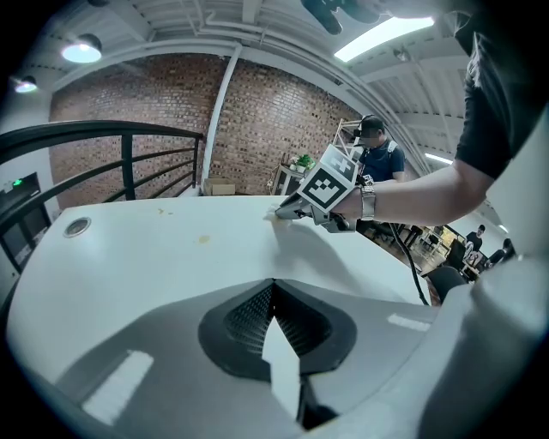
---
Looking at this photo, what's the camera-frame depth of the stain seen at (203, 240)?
around 196 mm
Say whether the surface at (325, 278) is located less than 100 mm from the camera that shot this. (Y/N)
N
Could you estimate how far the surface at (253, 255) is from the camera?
around 204 mm
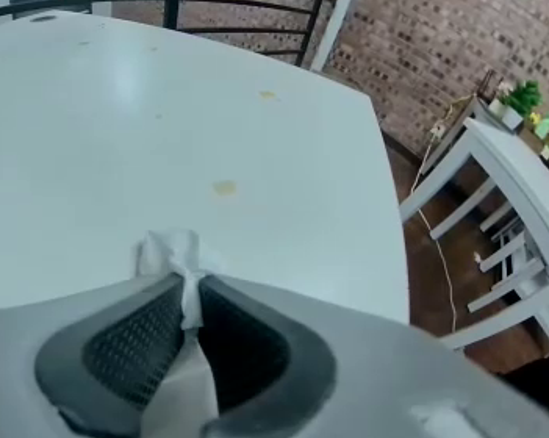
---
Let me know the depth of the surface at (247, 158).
around 181 mm
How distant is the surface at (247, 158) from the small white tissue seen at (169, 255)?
around 102 mm
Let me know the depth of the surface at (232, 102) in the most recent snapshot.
around 223 mm
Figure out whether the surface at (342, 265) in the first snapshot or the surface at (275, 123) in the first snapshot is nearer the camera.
the surface at (342, 265) in the first snapshot
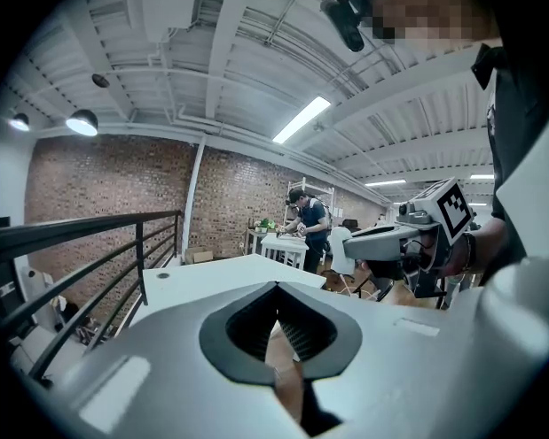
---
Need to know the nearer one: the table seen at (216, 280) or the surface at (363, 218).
the table seen at (216, 280)
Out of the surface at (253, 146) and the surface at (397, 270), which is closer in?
the surface at (397, 270)
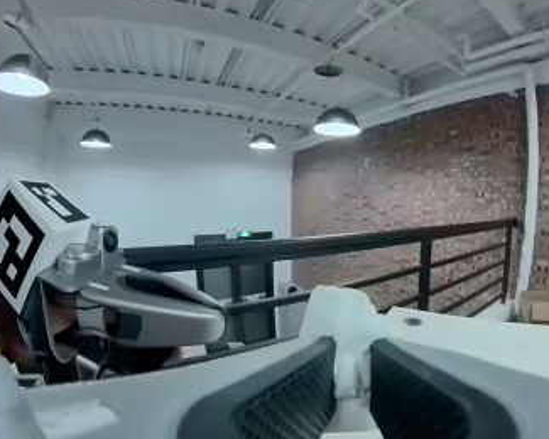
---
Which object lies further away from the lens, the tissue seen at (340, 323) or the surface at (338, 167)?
the surface at (338, 167)
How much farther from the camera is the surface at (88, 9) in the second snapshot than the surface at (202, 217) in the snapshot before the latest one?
383 mm
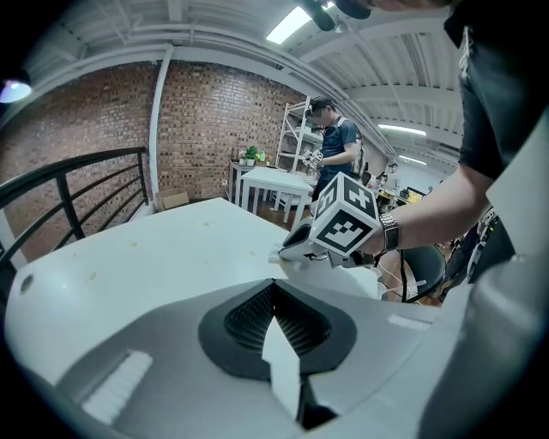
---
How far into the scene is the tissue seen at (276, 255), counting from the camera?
around 273 mm
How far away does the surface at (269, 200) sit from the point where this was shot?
around 2733 mm
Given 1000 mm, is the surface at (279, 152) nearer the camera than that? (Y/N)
N
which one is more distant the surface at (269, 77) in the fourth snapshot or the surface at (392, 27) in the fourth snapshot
the surface at (269, 77) in the fourth snapshot
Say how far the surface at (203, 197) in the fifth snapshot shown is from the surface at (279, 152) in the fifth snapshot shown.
around 1665 mm
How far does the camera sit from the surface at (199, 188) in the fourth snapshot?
around 5777 mm
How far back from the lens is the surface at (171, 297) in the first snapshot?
around 106 mm
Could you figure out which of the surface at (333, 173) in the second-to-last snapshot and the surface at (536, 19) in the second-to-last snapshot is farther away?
the surface at (333, 173) in the second-to-last snapshot
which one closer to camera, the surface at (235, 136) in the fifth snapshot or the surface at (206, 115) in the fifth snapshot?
the surface at (206, 115) in the fifth snapshot
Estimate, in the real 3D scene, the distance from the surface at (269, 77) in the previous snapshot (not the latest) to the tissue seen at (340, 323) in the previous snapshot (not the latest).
around 4219 mm
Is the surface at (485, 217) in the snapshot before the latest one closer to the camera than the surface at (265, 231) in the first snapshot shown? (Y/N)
N
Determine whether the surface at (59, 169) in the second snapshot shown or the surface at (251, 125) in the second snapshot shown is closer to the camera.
the surface at (59, 169) in the second snapshot shown
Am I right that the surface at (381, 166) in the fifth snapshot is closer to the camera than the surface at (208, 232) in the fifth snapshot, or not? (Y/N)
N
